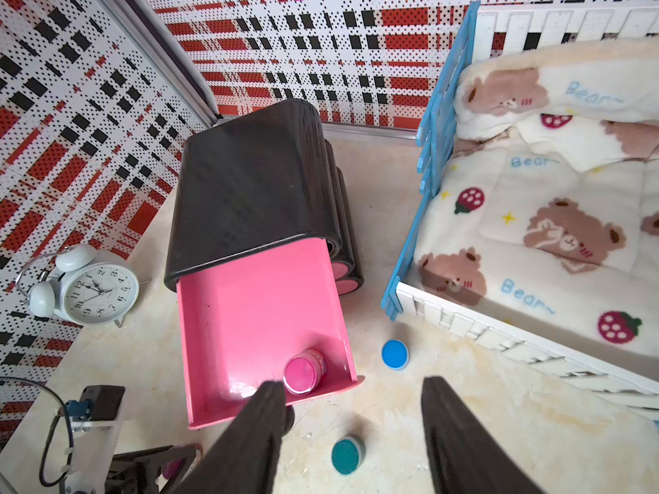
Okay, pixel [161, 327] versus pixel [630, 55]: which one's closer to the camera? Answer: pixel [630, 55]
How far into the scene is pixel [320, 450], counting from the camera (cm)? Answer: 35.4 cm
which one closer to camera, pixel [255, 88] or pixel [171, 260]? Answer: pixel [171, 260]
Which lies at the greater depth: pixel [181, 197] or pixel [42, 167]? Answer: pixel [42, 167]
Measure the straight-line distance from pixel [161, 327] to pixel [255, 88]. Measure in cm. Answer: 51.0 cm
